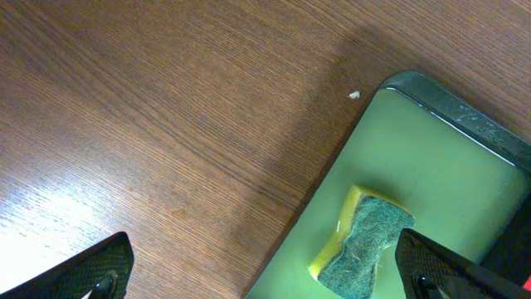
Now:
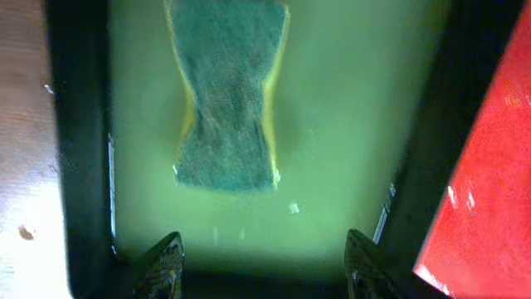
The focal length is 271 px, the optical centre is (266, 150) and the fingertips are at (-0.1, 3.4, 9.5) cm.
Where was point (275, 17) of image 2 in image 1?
[409, 221]
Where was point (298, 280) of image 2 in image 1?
out of view
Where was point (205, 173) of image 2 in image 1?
[337, 283]
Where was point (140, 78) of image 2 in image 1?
[314, 211]
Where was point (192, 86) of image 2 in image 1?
[351, 235]
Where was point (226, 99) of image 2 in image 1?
[367, 249]
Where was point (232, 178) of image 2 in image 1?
[351, 293]
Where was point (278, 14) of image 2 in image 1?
[411, 220]
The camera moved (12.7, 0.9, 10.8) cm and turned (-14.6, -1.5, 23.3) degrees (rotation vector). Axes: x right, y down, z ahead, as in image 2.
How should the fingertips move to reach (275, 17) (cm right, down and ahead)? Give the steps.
In image 1: (409, 221)
Lens distortion: small
Corrected for the turn = (409, 221) rotated by (14.6, 1.5, -23.3) degrees = (420, 89)
Disparity in x = 420 - 275 = 145 px
Pixels from centre = 420 - 266 = 154 px
Depth = (focal length * move right - pixels from centre * move ahead) / disparity = (271 * 12.7 - 154 * 10.8) / 145 = (3441.7 - 1663.2) / 145 = 1778.5 / 145 = 12.3 cm
Right of the camera = (x - centre x) * depth / focal length = (275 - 266) * 12.3 / 271 = 0.4 cm
Down from the camera = (y - centre y) * depth / focal length = (17 - 150) * 12.3 / 271 = -6.0 cm
From the fingertips = (right, down, depth) - fingertips = (0.4, -6.0, 12.3) - (-0.1, 3.4, 9.5) = (0.5, -9.4, 2.8) cm
Would the fingertips close on that exact spot? no
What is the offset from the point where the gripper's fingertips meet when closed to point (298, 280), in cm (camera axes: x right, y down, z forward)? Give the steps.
In image 1: out of view, so can't triangulate
Estimated depth: about 19.3 cm
Right of the camera = (x - centre x) * depth / focal length = (298 - 266) * 19.3 / 271 = 2.3 cm
Down from the camera = (y - centre y) * depth / focal length = (280 - 150) * 19.3 / 271 = 9.3 cm
From the fingertips = (right, down, depth) - fingertips = (2.3, 9.3, 19.3) - (-0.1, 3.4, 9.5) = (2.4, 5.9, 9.8) cm
Would the fingertips close on that exact spot? no
